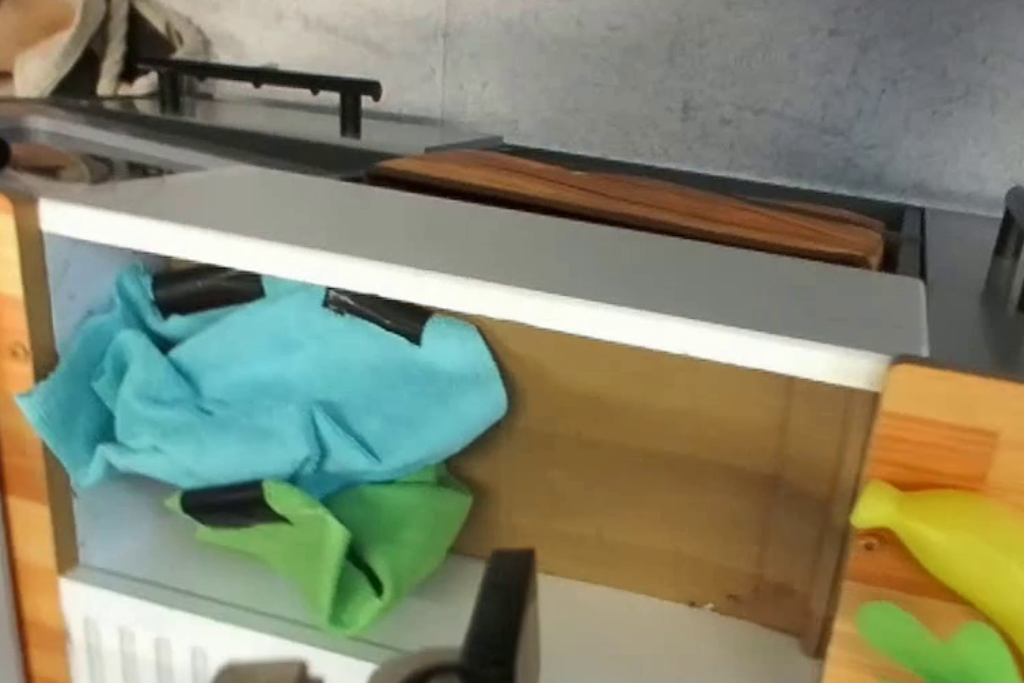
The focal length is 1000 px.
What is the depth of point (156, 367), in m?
0.43
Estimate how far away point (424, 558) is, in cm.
41.5
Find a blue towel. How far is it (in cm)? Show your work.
Pixel: (270, 390)
Endpoints: (51, 374), (505, 392)
Span in the image = √((505 − 51)² + (392 − 374)²) = 454 px
Physical span ≈ 18.4 cm
Distance = focal length × physical span ÷ span in the image = 1000 × 18.4 ÷ 454 = 40.5 cm
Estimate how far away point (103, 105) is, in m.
0.82
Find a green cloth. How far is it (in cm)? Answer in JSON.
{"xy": [361, 542], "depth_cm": 39.1}
